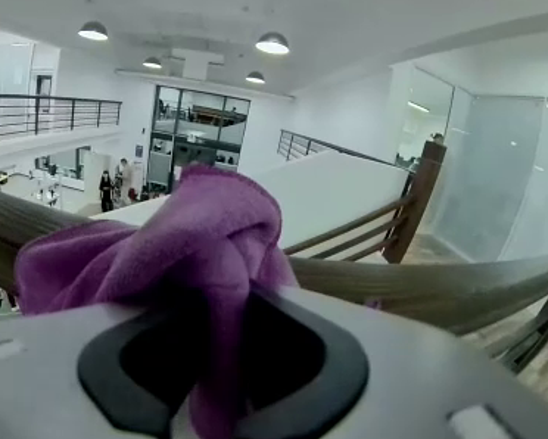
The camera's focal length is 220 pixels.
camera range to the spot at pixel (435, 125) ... 9.8 feet
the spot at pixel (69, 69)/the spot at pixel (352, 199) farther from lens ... the spot at pixel (69, 69)
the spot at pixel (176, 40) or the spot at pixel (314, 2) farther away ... the spot at pixel (176, 40)
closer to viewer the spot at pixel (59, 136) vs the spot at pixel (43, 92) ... the spot at pixel (59, 136)
